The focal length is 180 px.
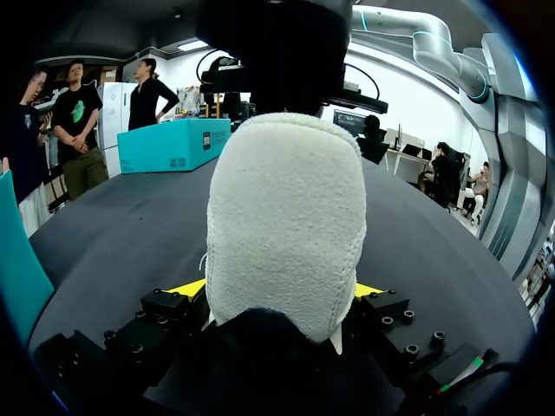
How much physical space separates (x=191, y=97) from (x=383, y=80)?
3582 millimetres

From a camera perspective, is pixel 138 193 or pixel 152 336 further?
pixel 138 193

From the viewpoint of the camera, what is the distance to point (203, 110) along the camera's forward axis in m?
2.42

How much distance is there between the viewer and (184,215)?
9.19 inches

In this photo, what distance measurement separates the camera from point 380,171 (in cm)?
58.5

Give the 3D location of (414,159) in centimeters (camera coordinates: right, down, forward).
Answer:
(237.5, -89.7, 238.1)

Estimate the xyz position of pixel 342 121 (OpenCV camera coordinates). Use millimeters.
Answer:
(1117, -1534, 2693)

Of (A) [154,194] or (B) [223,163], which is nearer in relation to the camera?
(B) [223,163]

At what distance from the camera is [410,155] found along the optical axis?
2377mm

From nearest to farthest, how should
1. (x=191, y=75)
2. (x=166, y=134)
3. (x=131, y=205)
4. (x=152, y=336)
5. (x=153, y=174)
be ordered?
(x=152, y=336)
(x=131, y=205)
(x=166, y=134)
(x=153, y=174)
(x=191, y=75)

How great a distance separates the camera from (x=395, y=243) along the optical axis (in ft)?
0.65

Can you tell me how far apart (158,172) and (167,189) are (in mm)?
176

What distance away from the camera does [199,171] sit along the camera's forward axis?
0.44 m

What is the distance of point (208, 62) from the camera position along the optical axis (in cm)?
237.3

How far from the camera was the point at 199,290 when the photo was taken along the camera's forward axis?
8.2cm

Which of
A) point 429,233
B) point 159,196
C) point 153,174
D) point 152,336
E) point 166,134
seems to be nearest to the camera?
point 152,336

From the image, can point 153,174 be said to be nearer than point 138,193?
No

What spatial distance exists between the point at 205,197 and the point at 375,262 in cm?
26.7

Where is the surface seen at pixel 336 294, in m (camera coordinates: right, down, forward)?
(0.020, 0.028, 0.055)

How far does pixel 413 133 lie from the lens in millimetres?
2613

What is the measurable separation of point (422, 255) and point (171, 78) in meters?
4.20

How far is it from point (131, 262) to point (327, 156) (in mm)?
199

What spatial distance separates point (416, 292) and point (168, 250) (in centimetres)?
25.4
